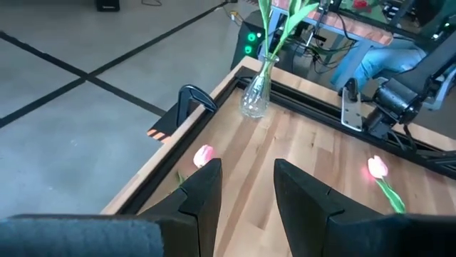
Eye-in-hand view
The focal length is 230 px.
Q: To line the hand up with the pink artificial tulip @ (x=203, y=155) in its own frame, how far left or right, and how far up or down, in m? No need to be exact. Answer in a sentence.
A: Aligning the claw with the pink artificial tulip @ (x=203, y=155) in the gripper frame takes 0.06 m left and 0.13 m down.
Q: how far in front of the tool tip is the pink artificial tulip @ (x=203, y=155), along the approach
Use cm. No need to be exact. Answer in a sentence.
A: Along where the gripper points, the separation between its tips and the pink artificial tulip @ (x=203, y=155) is 27 cm.
